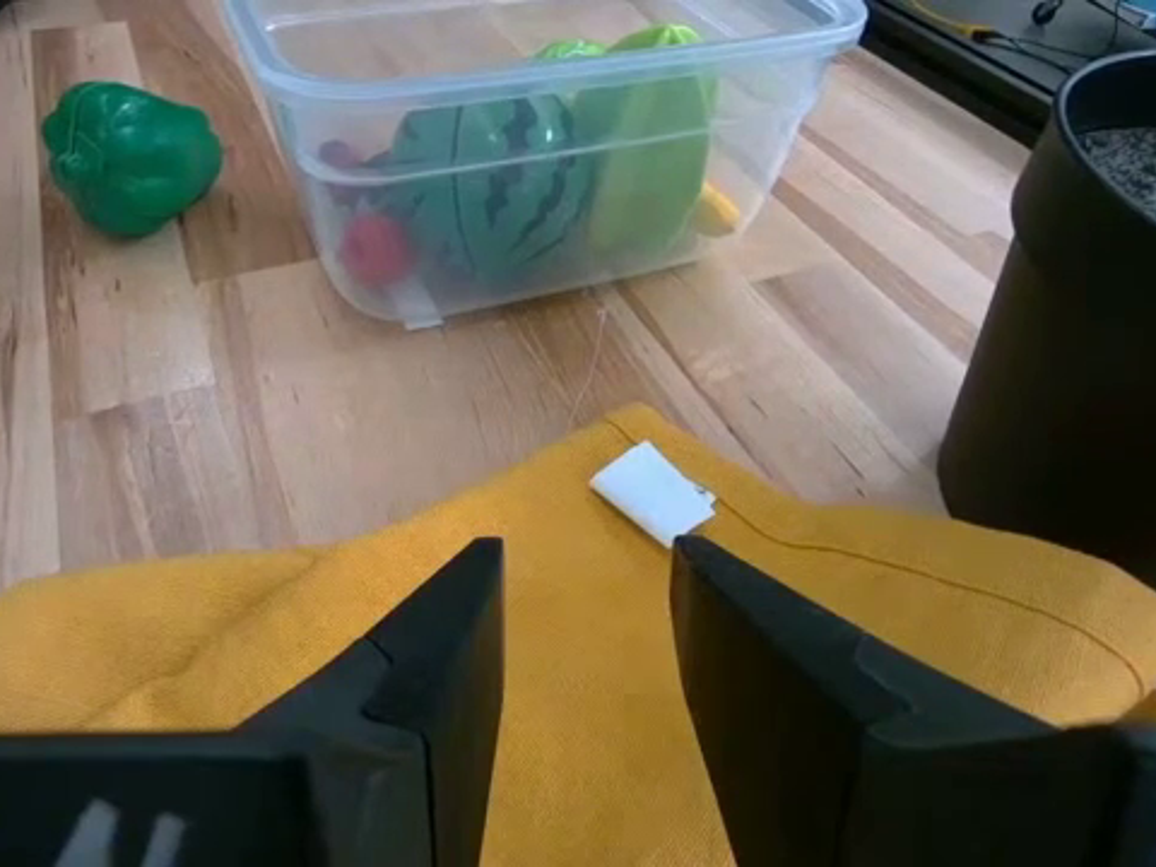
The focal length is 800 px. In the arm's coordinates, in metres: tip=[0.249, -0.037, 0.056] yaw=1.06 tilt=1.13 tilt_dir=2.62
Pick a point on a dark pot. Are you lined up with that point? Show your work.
Dark pot: pixel (1111, 449)
Going straight down, the gripper lands at: (560, 755)
Offset right in the picture: about 0.107 m
Offset up in the picture: about 0.045 m
Picture right, in the arm's axes = (cos(yaw), sin(yaw)) = (cos(1.06), sin(1.06)) = (0.489, 0.872)
Picture up, in the arm's axes = (-sin(yaw), cos(yaw)) = (-0.872, 0.489)
Move = offset right * picture right + offset up * picture up = 0.107 * (0.489, 0.872) + 0.045 * (-0.872, 0.489) = (0.013, 0.115) m
Target = tip + move = (0.249, -0.037) + (0.013, 0.115) = (0.262, 0.078) m
Length of the move = sqrt(0.013^2 + 0.115^2) = 0.116 m
Lined up (within 0.02 m)? 0.116 >= 0.02, so no
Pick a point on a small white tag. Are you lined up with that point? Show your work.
Small white tag: pixel (665, 504)
Going straight down, the gripper lands at: (560, 755)
Offset right in the picture: about 0.026 m
Offset up in the picture: about 0.057 m
Picture right, in the arm's axes = (cos(yaw), sin(yaw)) = (cos(1.06), sin(1.06)) = (0.489, 0.872)
Picture up, in the arm's axes = (-sin(yaw), cos(yaw)) = (-0.872, 0.489)
Move = offset right * picture right + offset up * picture up = 0.026 * (0.489, 0.872) + 0.057 * (-0.872, 0.489) = (-0.037, 0.051) m
Target = tip + move = (0.249, -0.037) + (-0.037, 0.051) = (0.212, 0.014) m
Length of the move = sqrt((-0.037)^2 + 0.051^2) = 0.063 m
Lined up (within 0.02 m)? 0.063 >= 0.02, so no
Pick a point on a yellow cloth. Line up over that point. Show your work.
Yellow cloth: pixel (157, 646)
Going straight down, the gripper lands at: (560, 755)
Offset right in the picture: about -0.080 m
Offset up in the picture: about 0.016 m
Picture right, in the arm's axes = (cos(yaw), sin(yaw)) = (cos(1.06), sin(1.06)) = (0.489, 0.872)
Picture up, in the arm's axes = (-sin(yaw), cos(yaw)) = (-0.872, 0.489)
Move = offset right * picture right + offset up * picture up = -0.080 * (0.489, 0.872) + 0.016 * (-0.872, 0.489) = (-0.053, -0.062) m
Target = tip + move = (0.249, -0.037) + (-0.053, -0.062) = (0.196, -0.099) m
Length of the move = sqrt((-0.053)^2 + (-0.062)^2) = 0.082 m
Already lined up (within 0.02 m)? 0.082 >= 0.02, so no
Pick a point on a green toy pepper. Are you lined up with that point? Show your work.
Green toy pepper: pixel (136, 155)
Going straight down, the gripper lands at: (560, 755)
Offset right in the picture: about -0.131 m
Offset up in the picture: about 0.172 m
Picture right, in the arm's axes = (cos(yaw), sin(yaw)) = (cos(1.06), sin(1.06)) = (0.489, 0.872)
Picture up, in the arm's axes = (-sin(yaw), cos(yaw)) = (-0.872, 0.489)
Move = offset right * picture right + offset up * picture up = -0.131 * (0.489, 0.872) + 0.172 * (-0.872, 0.489) = (-0.214, -0.030) m
Target = tip + move = (0.249, -0.037) + (-0.214, -0.030) = (0.035, -0.067) m
Length of the move = sqrt((-0.214)^2 + (-0.030)^2) = 0.216 m
Lined up (within 0.02 m)? 0.216 >= 0.02, so no
